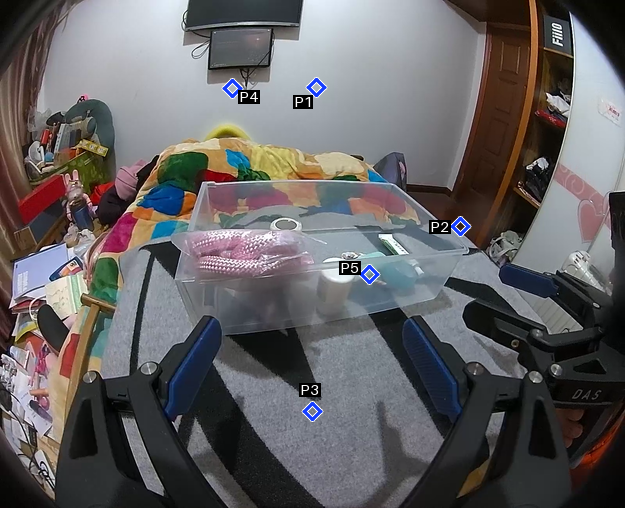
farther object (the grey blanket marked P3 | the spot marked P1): spot marked P1
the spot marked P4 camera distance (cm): 124.2
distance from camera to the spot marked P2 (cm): 176.7
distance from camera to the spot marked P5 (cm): 17.9
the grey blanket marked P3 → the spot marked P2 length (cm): 208.6
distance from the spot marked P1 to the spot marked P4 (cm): 57.3
